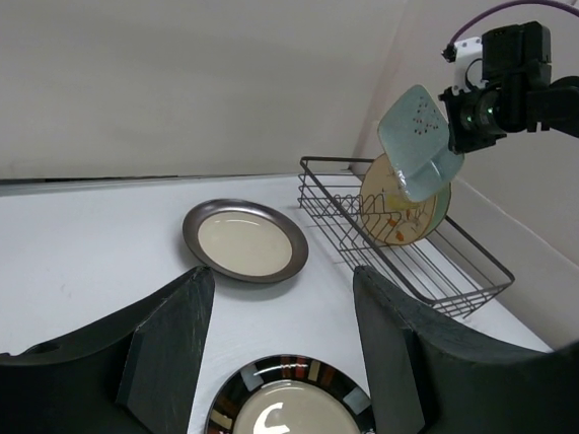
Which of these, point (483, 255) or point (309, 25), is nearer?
point (309, 25)

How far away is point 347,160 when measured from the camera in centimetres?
107.5

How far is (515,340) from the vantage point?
2.376ft

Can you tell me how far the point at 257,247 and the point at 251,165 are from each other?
1.010ft

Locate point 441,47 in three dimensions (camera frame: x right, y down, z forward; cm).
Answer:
(34.4, -38.4, 89.6)

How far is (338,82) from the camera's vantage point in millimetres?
944

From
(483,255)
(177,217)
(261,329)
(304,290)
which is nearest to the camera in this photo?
(261,329)

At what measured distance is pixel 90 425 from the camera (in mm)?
64

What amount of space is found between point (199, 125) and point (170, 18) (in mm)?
204

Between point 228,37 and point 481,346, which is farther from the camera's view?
point 228,37

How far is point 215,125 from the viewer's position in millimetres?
828

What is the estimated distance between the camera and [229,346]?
0.527m

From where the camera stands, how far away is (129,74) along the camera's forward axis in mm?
676

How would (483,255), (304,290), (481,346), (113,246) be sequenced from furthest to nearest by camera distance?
(483,255) > (304,290) > (113,246) > (481,346)

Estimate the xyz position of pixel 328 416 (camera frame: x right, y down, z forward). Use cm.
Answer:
(4.7, 24.4, 47.6)

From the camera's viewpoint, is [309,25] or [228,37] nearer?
[228,37]

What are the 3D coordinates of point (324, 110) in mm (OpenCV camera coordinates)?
(87, -261, 975)

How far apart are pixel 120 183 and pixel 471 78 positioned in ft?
2.037

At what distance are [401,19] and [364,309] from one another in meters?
0.980

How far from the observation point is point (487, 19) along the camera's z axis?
2.649 feet

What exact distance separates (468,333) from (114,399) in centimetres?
7.1

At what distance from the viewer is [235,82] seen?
0.795 m

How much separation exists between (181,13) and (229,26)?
0.305 feet
